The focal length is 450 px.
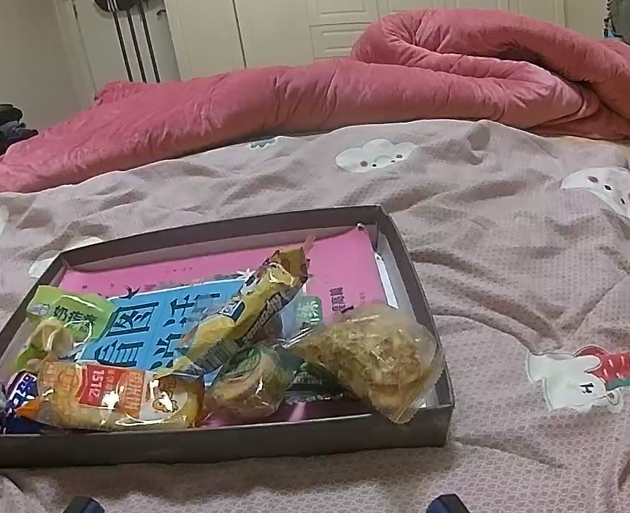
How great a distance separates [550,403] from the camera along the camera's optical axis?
0.220 m

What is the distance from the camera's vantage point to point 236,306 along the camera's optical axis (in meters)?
0.239

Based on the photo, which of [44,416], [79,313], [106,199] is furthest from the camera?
[106,199]

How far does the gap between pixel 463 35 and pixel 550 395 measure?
0.912 metres

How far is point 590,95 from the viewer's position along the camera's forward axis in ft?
2.829

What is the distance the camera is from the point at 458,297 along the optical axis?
12.24 inches

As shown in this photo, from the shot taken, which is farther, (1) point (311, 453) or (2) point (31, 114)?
(2) point (31, 114)

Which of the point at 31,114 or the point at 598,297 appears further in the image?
the point at 31,114

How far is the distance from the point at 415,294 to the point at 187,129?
1.974 feet

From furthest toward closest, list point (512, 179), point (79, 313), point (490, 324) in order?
point (512, 179), point (79, 313), point (490, 324)

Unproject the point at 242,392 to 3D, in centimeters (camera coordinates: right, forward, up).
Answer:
(-3.6, 21.1, -6.6)

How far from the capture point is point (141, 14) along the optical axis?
9.389 ft

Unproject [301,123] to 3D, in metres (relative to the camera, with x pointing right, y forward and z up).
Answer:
(-0.021, 0.803, 0.248)

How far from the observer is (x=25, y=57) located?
2.379 metres

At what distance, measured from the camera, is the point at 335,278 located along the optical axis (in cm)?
34.3

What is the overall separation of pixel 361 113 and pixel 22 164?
629mm

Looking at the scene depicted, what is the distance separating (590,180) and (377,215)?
25.2 centimetres

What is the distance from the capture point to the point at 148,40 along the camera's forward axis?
2.971 metres

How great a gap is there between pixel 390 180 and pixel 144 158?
480 millimetres

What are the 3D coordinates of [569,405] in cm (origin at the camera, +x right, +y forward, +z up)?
(14.7, 21.5, -7.4)

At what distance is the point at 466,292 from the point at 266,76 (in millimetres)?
636

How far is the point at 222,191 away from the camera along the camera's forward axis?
19.53 inches

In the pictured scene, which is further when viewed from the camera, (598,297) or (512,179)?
(512,179)
